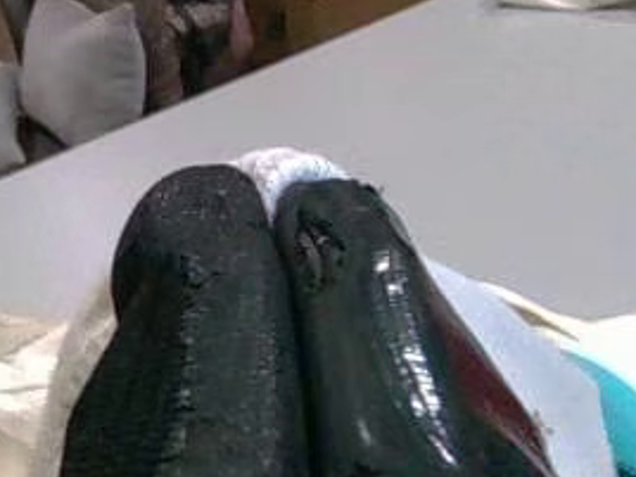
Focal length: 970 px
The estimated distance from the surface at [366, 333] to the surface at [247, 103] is 26.4 inches.
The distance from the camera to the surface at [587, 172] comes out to 20.4 inches.
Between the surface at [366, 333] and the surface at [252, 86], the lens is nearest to the surface at [366, 333].
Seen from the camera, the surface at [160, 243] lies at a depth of 3.1 inches.
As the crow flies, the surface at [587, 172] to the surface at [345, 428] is 18.8 inches.
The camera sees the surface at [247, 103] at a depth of 28.7 inches.
